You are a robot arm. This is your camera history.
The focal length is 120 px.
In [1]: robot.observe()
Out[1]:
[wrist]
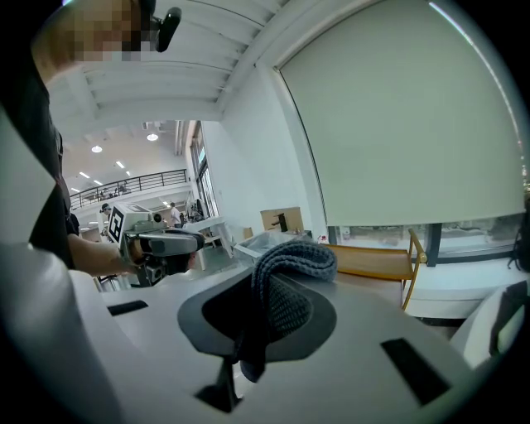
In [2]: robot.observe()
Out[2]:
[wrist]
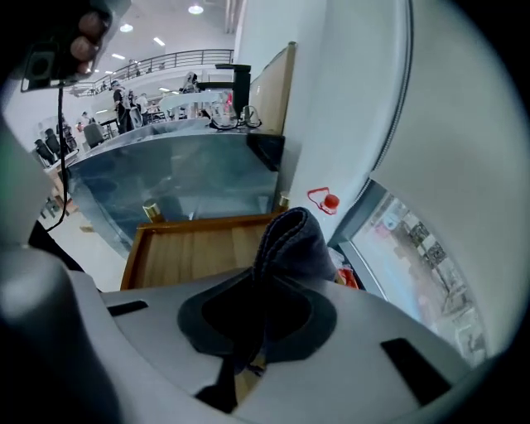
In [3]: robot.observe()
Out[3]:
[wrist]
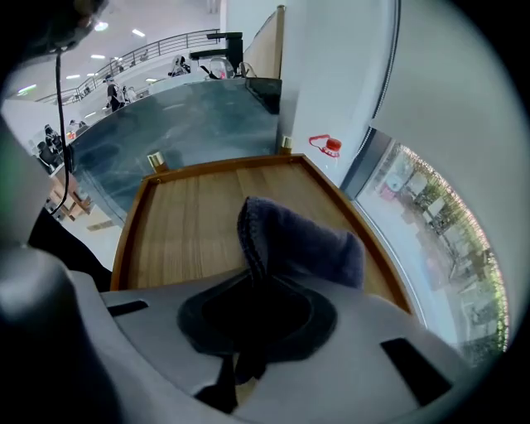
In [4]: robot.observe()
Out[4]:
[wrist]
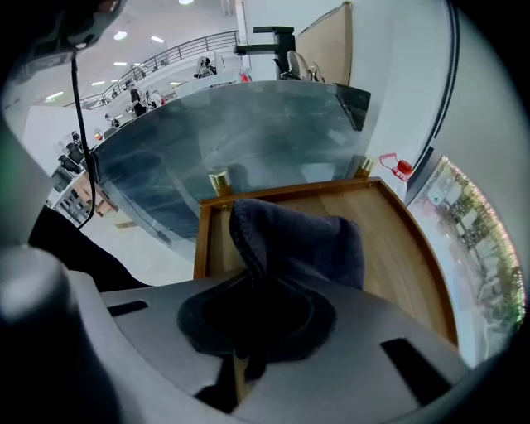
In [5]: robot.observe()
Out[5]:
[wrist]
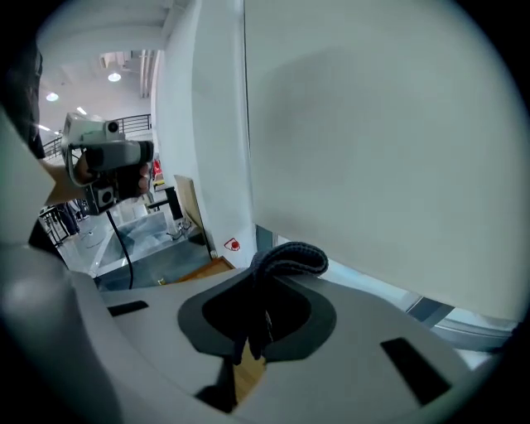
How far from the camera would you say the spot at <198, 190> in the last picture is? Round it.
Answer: Roughly 46 cm.
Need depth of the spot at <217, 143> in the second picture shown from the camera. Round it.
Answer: Roughly 17 cm.
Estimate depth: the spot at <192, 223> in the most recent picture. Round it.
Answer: Roughly 53 cm.
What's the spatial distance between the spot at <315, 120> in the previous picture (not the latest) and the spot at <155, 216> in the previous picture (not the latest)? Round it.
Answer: Roughly 36 cm.
